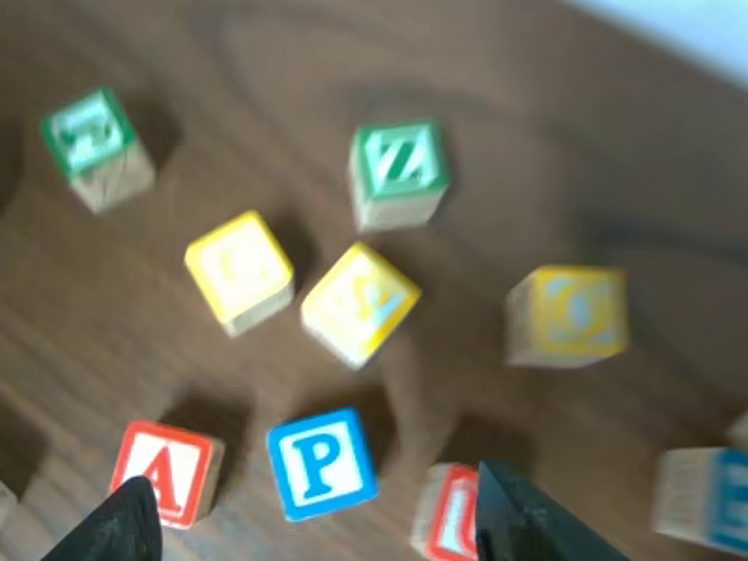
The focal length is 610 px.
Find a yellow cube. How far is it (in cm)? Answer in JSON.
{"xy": [238, 264], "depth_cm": 21.7}
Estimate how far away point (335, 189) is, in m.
0.26
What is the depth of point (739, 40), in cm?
27.0
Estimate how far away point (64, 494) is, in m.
0.23
